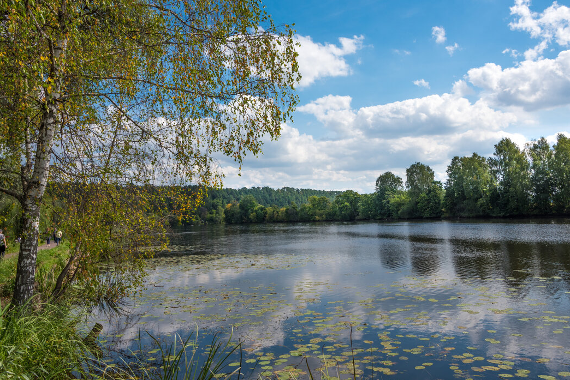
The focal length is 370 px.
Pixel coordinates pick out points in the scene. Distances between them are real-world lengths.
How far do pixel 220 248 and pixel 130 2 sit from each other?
96.6 feet

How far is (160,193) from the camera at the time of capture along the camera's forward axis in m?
7.47

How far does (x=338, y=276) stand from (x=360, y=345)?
9.25 meters

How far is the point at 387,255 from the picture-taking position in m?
24.3

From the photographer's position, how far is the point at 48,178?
664 centimetres

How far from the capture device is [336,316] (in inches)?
404

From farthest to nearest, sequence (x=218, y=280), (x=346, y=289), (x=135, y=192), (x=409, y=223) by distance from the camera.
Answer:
(x=409, y=223)
(x=218, y=280)
(x=346, y=289)
(x=135, y=192)

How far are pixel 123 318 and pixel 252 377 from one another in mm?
6141

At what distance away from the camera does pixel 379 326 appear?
925cm

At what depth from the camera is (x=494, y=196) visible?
73493 millimetres

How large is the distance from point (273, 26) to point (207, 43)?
4.06 ft

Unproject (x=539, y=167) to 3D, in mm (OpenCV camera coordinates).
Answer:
(46607, -4174, 66812)

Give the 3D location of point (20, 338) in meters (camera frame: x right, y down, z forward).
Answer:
(-3.47, 1.96, 4.81)

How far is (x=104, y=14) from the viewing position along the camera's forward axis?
21.1 feet

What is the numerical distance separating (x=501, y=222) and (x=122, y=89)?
197 feet

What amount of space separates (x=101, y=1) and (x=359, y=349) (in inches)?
310

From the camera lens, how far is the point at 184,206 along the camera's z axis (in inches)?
288

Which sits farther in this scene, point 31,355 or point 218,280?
point 218,280

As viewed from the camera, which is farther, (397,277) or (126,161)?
(397,277)

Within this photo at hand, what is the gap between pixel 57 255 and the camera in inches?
860

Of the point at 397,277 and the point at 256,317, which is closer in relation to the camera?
the point at 256,317

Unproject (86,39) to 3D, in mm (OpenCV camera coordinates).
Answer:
(-3226, -2448, 5980)

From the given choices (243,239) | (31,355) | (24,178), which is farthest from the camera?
(243,239)
